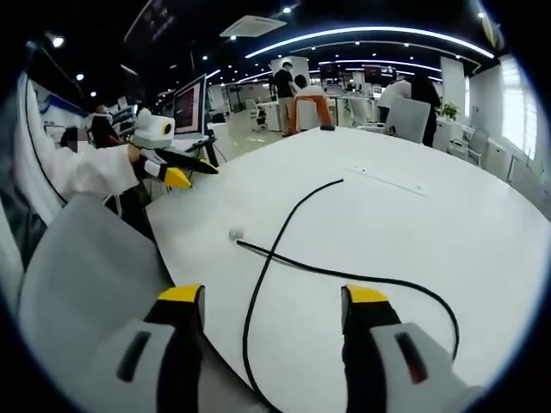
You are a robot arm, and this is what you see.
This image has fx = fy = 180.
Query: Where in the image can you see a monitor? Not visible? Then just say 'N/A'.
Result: column 189, row 108
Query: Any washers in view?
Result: No
